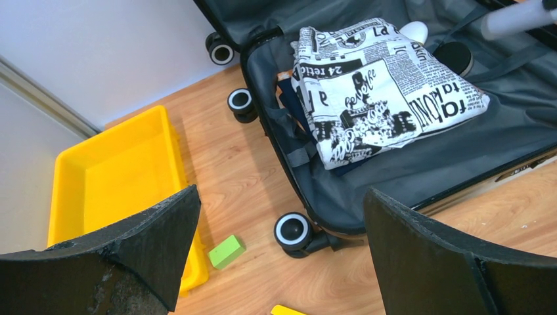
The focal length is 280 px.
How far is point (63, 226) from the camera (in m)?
0.50
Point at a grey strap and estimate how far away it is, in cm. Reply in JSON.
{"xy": [300, 155], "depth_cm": 39.2}
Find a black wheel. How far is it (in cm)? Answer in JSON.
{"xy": [293, 226], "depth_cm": 39.3}
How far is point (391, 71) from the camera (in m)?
0.42
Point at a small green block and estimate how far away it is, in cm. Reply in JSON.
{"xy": [225, 252], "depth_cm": 42.3}
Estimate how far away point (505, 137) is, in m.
0.41
